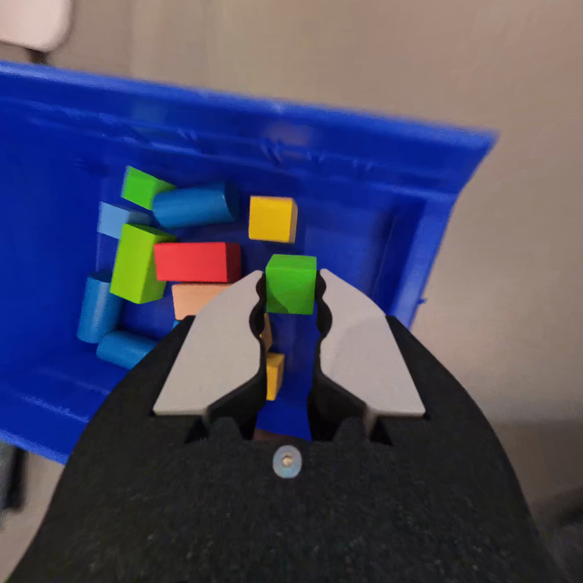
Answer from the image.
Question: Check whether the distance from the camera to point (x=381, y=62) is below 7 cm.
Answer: no

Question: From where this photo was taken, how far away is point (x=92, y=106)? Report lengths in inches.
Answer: I'd say 5.0 in.

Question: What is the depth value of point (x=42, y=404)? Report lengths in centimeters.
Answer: Approximately 17.8 cm.

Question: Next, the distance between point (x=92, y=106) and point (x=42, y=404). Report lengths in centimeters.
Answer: Approximately 20.1 cm.

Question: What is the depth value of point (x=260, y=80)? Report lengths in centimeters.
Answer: Looks like 18.9 cm.

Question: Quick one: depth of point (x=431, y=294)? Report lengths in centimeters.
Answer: Close to 19.5 cm.

